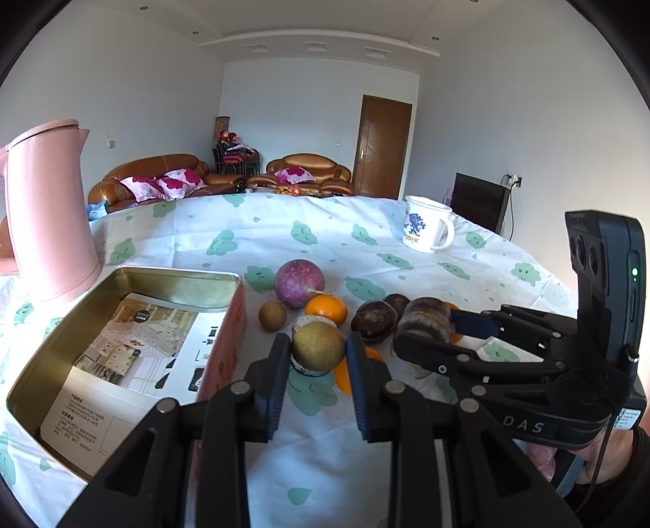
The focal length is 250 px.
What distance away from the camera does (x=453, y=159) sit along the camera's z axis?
225.4cm

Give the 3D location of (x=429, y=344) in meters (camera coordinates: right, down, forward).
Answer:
(0.065, 0.039, 0.132)

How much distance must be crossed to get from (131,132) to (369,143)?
366.1 centimetres

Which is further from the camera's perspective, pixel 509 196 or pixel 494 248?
pixel 509 196

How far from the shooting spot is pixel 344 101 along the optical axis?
11.385 ft

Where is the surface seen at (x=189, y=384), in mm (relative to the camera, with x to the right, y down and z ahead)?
(-96, 80, 156)

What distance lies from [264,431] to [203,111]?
4.587 metres

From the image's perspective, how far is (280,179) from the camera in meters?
3.348

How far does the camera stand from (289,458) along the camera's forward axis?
12.1 centimetres

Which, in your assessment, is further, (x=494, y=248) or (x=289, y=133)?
(x=289, y=133)

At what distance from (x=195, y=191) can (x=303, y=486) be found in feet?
9.814

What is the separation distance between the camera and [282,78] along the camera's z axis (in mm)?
3297

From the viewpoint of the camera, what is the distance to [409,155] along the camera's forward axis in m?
3.804

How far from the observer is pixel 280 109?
3582 millimetres

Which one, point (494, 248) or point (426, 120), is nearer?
point (494, 248)

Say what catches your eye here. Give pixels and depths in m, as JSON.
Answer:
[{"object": "small brown fruit", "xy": [272, 316], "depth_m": 0.217}, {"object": "sugarcane chunk", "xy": [424, 320], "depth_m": 0.149}, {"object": "small yellow-brown round fruit", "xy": [318, 344], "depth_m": 0.113}, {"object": "open pink tin", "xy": [121, 349], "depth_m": 0.166}]

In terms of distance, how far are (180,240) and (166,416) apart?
36.1 centimetres

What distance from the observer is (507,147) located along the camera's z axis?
127.7 cm
